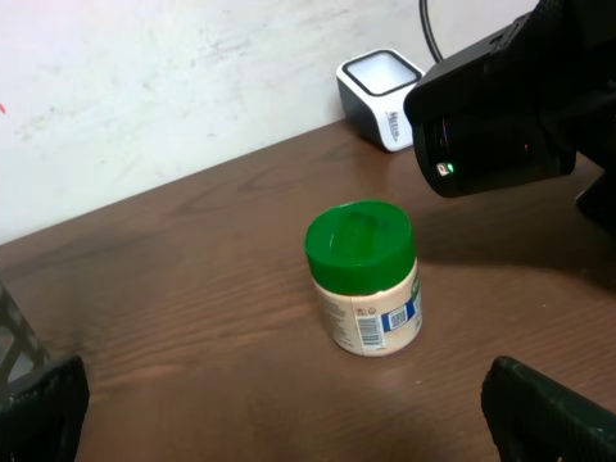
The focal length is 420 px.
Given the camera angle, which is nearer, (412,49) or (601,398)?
(601,398)

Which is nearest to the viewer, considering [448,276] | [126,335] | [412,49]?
[448,276]

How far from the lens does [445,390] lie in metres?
0.253

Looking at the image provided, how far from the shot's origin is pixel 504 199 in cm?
38.6

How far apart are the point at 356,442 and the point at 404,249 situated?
114 millimetres

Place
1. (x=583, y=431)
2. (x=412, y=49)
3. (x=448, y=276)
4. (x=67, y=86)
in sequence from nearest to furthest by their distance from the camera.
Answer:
(x=583, y=431), (x=448, y=276), (x=67, y=86), (x=412, y=49)

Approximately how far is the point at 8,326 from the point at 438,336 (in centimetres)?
26.9

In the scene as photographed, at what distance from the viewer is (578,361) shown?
250mm

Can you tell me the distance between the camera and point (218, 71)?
0.539 meters

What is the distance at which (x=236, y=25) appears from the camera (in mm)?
519

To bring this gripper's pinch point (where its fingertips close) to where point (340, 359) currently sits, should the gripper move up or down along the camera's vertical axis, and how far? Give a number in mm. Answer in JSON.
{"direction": "down", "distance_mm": 54}

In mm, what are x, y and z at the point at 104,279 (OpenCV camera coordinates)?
(-218, 52, 432)

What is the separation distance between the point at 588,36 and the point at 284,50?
0.458 m

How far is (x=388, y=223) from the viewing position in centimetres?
25.7

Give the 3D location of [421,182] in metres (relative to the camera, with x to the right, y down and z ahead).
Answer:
(0.117, -0.050, 0.440)

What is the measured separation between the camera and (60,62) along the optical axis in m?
0.481

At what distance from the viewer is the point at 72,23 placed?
46.6cm

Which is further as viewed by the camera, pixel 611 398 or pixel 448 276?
pixel 448 276

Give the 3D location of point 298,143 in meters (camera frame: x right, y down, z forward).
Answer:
(-0.015, -0.125, 0.596)

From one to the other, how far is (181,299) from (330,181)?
0.216 meters

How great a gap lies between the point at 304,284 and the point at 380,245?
0.126 metres

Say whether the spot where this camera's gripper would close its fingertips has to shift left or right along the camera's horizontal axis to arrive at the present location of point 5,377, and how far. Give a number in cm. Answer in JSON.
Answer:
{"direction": "left", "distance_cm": 16.3}

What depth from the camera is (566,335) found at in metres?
0.265

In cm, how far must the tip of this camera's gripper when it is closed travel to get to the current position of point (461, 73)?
16.0

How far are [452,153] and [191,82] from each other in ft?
1.399

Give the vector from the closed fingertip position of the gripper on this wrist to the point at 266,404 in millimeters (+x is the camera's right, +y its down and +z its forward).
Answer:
(-21, 80, 176)

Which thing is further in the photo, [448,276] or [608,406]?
[448,276]
